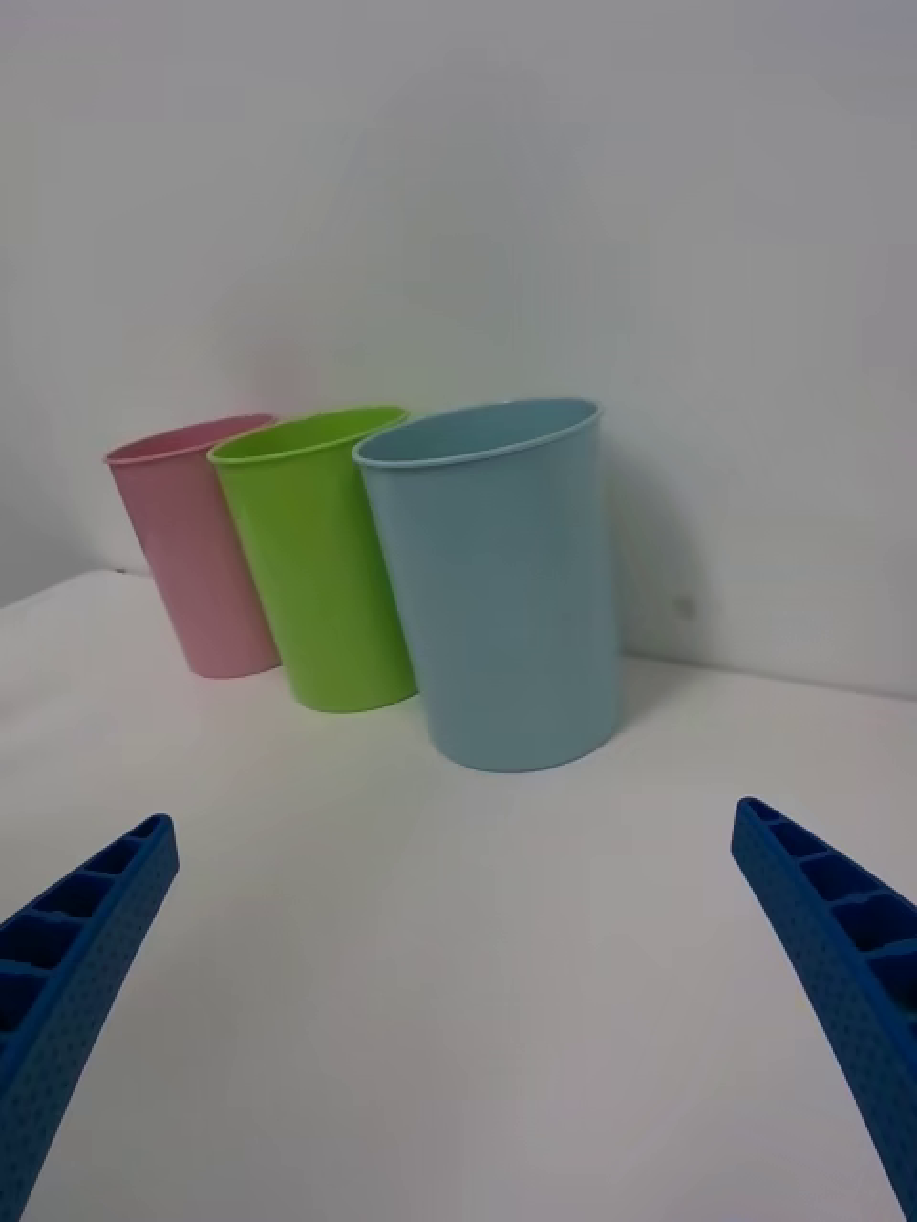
For a robot that picked up the lime green cup, which way would it carry it to reach the light blue bin @ 497,558, left or right in the frame? -> Right
Given that the pink bin @ 176,506 won't move, must the light blue bin @ 497,558 go left or right to reach it? -> Left
The light blue bin @ 497,558 narrower than 30 cm? -> Yes
If the robot picked up the light blue bin @ 497,558 and set it down at the pink bin @ 176,506, would the object move farther from the camera or closer to the camera? -> Farther
